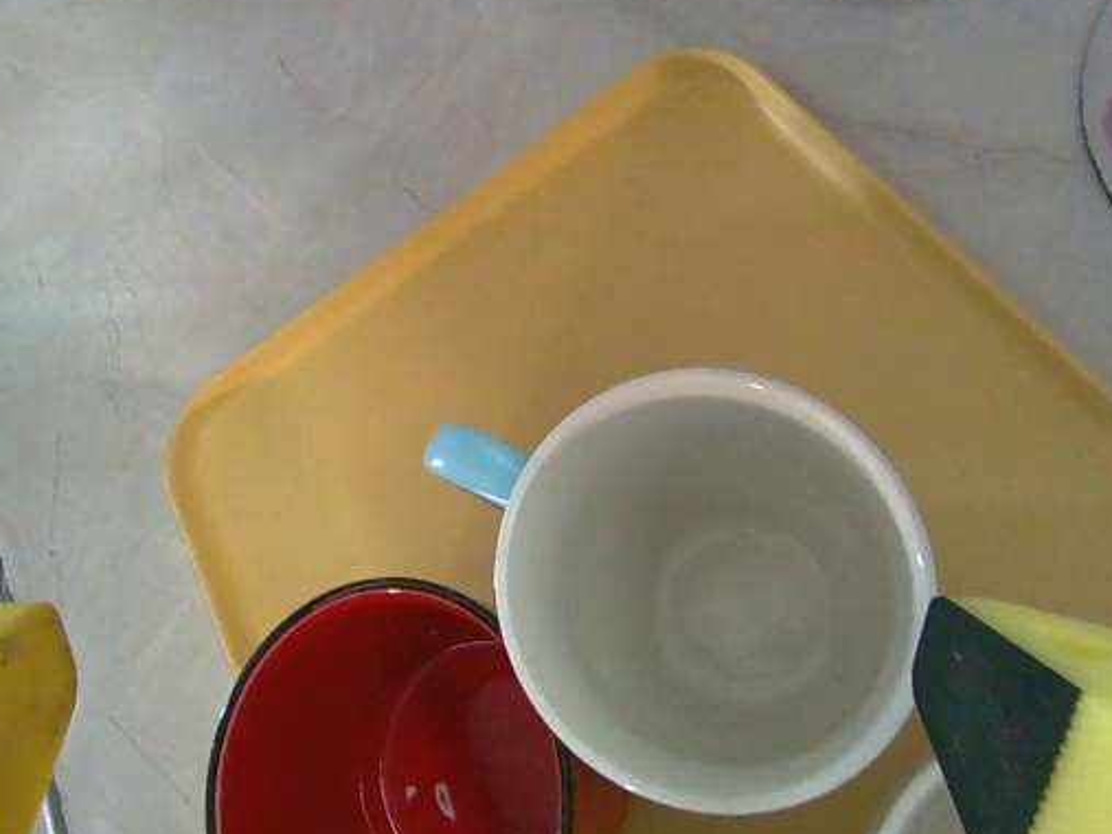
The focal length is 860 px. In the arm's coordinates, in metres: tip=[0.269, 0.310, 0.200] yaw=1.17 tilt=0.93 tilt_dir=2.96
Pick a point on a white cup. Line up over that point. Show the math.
White cup: pixel (711, 593)
Spot straight below the gripper: (656, 688)
Error right in the image ≈ 0.012 m
Error up in the image ≈ 0.027 m
Image right, in the arm's axes = (cos(yaw), sin(yaw)) = (cos(1.17), sin(1.17)) = (0.390, 0.921)
Image up, in the arm's axes = (-sin(yaw), cos(yaw)) = (-0.921, 0.390)
Move = error right × image right + error up × image up = 0.012 × (0.390, 0.921) + 0.027 × (-0.921, 0.390) = (-0.020, 0.022) m
Target = tip + move = (0.269, 0.310) + (-0.020, 0.022) = (0.249, 0.332) m
Length of the move = √((-0.020)² + 0.022²) = 0.030 m
Lined up to begin with (within 0.02 m)? 0.030 ≥ 0.02, so no
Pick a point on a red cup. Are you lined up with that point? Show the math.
Red cup: pixel (393, 714)
Spot straight below the gripper: (656, 688)
Error right in the image ≈ -0.086 m
Error up in the image ≈ -0.004 m
Image right, in the arm's axes = (cos(yaw), sin(yaw)) = (cos(1.17), sin(1.17)) = (0.390, 0.921)
Image up, in the arm's axes = (-sin(yaw), cos(yaw)) = (-0.921, 0.390)
Move = error right × image right + error up × image up = -0.086 × (0.390, 0.921) + (-0.004) × (-0.921, 0.390) = (-0.030, -0.081) m
Target = tip + move = (0.269, 0.310) + (-0.030, -0.081) = (0.239, 0.229) m
Length of the move = √((-0.030)² + (-0.081)²) = 0.086 m
Lined up (within 0.02 m)? 0.086 ≥ 0.02, so no
